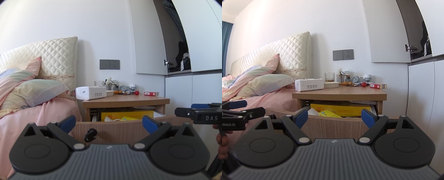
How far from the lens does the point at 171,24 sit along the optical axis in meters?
0.882

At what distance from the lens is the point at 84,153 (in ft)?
0.167

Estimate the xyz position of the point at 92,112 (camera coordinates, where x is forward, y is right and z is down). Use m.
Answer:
(0.465, -0.081, 0.093)

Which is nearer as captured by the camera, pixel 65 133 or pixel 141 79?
pixel 65 133

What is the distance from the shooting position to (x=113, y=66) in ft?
2.847

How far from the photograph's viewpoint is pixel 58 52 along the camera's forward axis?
670 millimetres

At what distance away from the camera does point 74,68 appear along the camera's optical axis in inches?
28.75

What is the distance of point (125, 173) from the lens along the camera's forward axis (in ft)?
0.122

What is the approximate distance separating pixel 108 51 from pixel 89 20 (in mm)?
401

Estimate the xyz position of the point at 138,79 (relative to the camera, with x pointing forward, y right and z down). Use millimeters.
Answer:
(904, 255, -119)

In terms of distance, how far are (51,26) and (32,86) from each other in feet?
2.623

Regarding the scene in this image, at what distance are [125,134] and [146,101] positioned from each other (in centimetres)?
22.3

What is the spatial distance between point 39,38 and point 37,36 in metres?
0.050

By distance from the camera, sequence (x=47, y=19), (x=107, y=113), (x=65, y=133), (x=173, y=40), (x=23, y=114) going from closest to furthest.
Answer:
(x=65, y=133) < (x=23, y=114) < (x=107, y=113) < (x=47, y=19) < (x=173, y=40)

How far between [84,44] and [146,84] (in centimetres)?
67.4

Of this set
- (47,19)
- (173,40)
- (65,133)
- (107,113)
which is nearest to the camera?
(65,133)

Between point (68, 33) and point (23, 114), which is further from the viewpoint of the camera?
point (68, 33)

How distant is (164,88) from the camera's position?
94.4cm

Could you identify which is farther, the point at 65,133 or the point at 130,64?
the point at 130,64

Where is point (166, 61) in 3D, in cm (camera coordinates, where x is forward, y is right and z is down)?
(90.0, 57.1, -31.2)

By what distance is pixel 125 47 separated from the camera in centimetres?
87.1

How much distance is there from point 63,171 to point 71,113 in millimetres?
490

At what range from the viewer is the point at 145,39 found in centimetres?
86.3
